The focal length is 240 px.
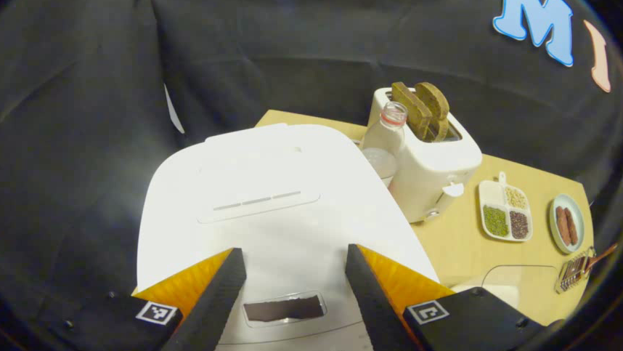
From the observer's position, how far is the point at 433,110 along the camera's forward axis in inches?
13.78

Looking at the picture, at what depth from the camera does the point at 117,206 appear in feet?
1.856

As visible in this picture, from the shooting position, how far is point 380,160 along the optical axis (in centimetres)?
36.2

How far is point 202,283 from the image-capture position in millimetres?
105

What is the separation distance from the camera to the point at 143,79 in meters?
0.517

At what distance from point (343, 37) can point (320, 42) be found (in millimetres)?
63

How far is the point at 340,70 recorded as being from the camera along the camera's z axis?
565 millimetres

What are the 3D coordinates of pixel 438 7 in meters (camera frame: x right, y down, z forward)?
(0.325, -0.447, 0.355)

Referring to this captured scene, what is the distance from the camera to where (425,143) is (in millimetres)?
333

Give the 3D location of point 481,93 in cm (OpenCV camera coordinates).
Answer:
(51.1, -25.5, 50.7)

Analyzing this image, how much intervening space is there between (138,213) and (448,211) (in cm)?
94.7

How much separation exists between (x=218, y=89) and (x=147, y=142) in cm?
32.1

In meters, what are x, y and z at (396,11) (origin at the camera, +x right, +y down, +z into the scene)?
(0.218, -0.440, 0.398)

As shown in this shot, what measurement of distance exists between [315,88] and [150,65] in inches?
21.02

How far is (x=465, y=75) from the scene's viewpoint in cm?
48.4

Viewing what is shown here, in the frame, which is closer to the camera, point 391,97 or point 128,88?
point 391,97

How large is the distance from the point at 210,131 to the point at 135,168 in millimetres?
342

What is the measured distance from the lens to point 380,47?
49.0 centimetres

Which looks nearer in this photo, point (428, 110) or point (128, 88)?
point (428, 110)

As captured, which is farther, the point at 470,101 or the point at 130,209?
the point at 130,209

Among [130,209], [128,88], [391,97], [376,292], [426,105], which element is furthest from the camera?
[130,209]

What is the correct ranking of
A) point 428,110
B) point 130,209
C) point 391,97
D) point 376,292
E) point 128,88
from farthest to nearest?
point 130,209
point 128,88
point 391,97
point 428,110
point 376,292

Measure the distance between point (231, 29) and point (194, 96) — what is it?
1.060 feet
